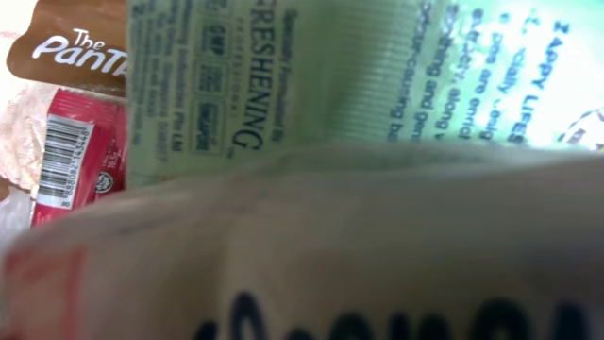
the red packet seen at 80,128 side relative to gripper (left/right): left
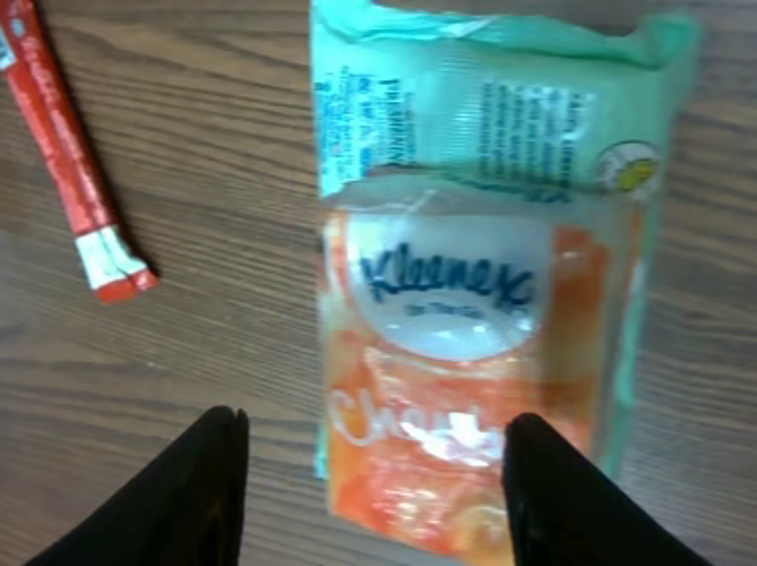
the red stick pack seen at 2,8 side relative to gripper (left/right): left
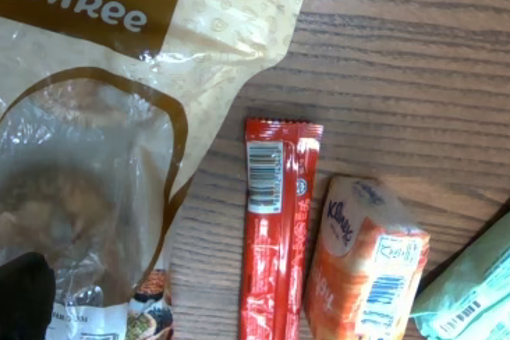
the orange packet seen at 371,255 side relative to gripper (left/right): right
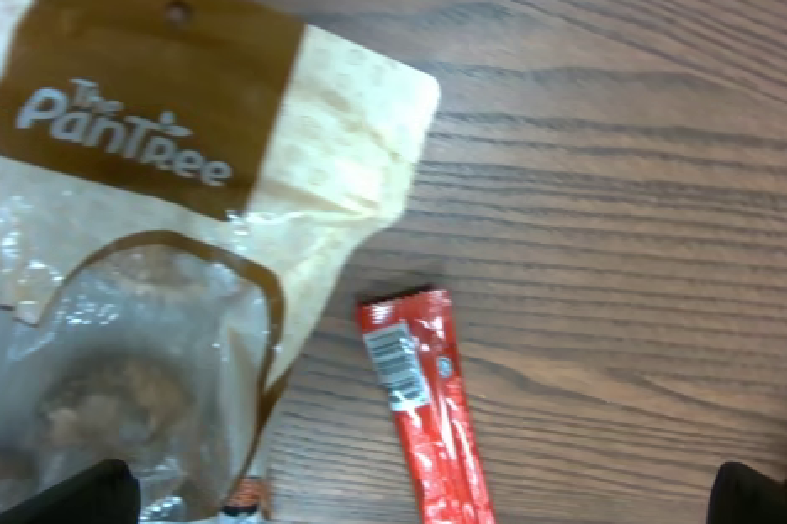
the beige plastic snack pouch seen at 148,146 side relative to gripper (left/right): left
